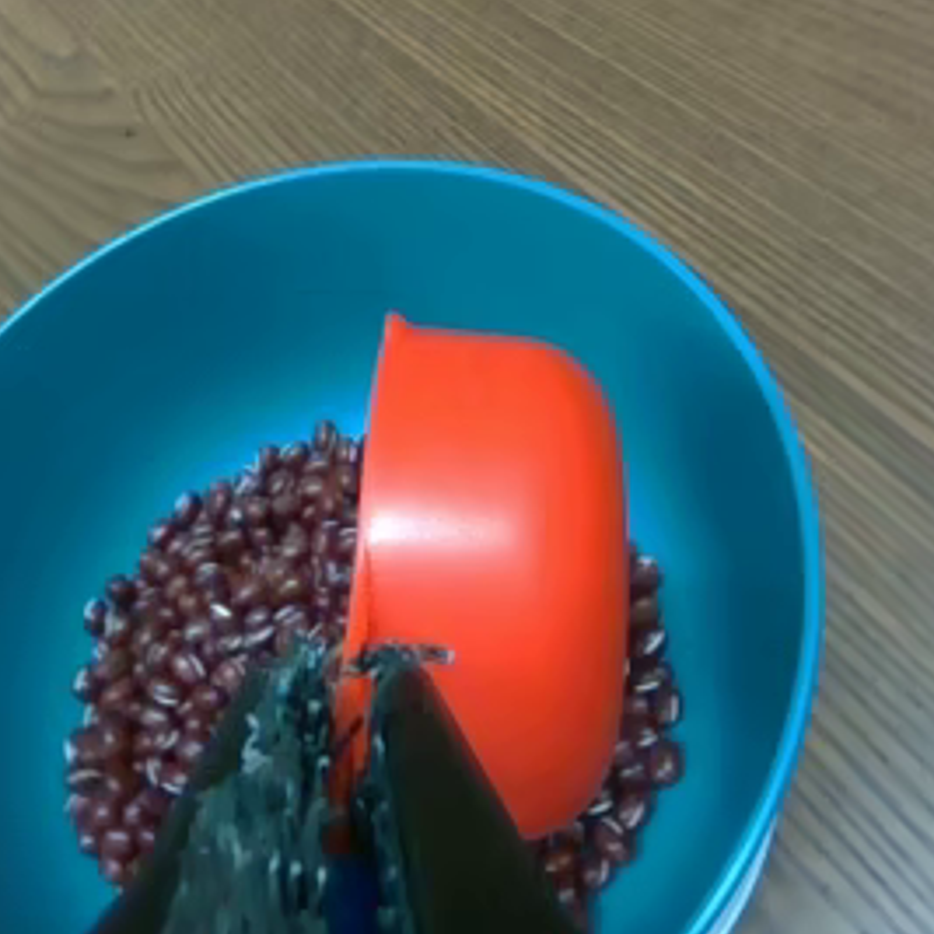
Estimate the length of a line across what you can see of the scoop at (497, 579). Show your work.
True span ~ 3.1 cm
Opposite edges: (356, 566), (624, 592)
Span in the image = sqrt((624 - 356)**2 + (592 - 566)**2) = 269 px
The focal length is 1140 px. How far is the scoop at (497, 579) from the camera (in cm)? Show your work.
Distance = focal length * true span / span in the image = 1140 * 3.1 / 269 = 13.1 cm
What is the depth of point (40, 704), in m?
0.228
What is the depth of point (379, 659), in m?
0.091
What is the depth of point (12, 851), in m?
0.204
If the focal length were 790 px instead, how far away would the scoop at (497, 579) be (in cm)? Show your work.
Distance = focal length * true span / span in the image = 790 * 3.1 / 269 = 9.1 cm
